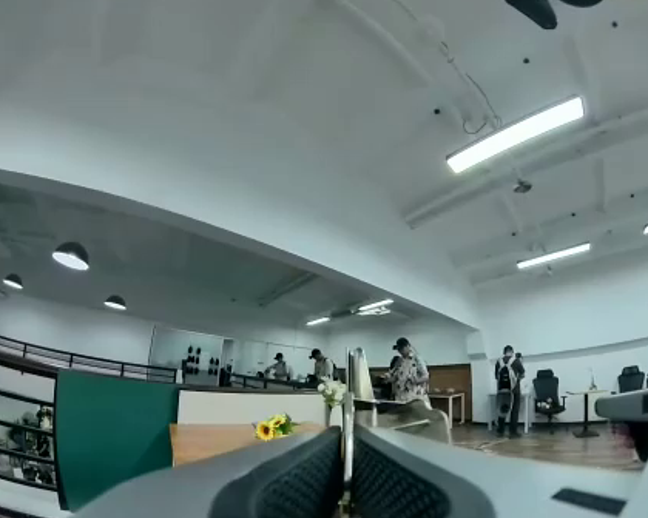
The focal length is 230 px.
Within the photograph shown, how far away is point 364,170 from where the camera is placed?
3090 millimetres

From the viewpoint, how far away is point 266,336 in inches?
249.63

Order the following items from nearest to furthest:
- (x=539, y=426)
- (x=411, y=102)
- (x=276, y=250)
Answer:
(x=276, y=250) < (x=411, y=102) < (x=539, y=426)

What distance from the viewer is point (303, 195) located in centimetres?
241.4

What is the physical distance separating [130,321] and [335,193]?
615.9 cm

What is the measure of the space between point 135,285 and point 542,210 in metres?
8.542

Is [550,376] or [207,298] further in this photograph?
[207,298]

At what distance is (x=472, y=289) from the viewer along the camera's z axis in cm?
455.0

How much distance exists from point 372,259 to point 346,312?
3.762 meters

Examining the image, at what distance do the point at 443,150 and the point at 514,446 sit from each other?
4.241m

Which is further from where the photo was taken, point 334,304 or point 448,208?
point 334,304

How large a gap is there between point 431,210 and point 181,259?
5.243 m

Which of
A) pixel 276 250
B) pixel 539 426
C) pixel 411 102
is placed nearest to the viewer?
pixel 276 250

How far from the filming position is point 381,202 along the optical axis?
3.281 meters

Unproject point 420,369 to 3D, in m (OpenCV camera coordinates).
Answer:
(1.359, 1.511, 2.830)

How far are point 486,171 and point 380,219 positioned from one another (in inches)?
60.27

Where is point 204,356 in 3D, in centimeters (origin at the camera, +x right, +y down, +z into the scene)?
(-317.9, 243.5, 535.7)

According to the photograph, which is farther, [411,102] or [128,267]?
[128,267]

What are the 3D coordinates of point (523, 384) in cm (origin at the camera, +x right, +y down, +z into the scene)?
(392.8, 226.6, 316.4)

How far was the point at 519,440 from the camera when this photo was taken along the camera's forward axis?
2.207 meters

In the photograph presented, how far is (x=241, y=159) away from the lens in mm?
2111

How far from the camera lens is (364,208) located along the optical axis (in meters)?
2.979

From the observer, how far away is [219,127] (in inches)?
82.07
